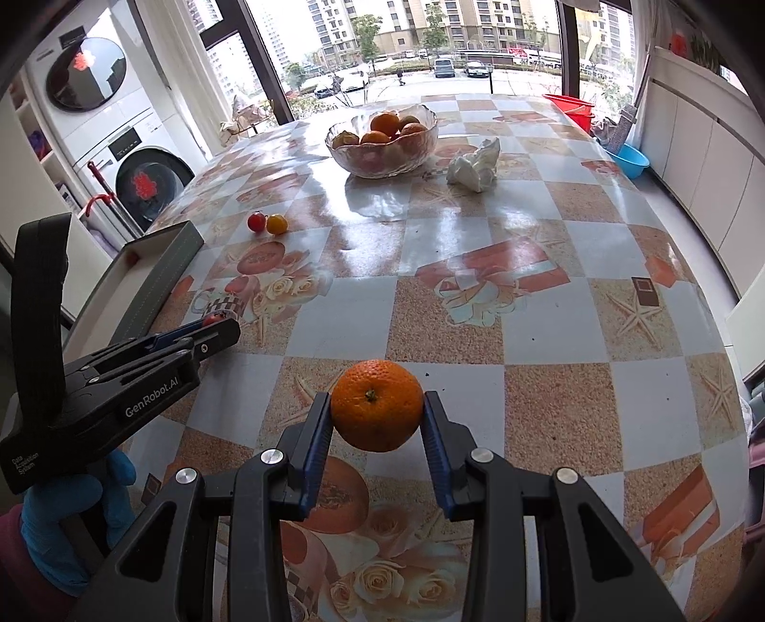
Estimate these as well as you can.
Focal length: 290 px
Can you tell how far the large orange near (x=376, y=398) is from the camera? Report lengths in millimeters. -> About 101 mm.
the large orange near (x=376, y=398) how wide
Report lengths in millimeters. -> Just about 34 mm.
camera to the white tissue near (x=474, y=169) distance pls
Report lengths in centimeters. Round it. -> Estimated at 20 cm.
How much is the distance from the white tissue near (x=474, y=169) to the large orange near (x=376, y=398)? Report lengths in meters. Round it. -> roughly 0.20 m
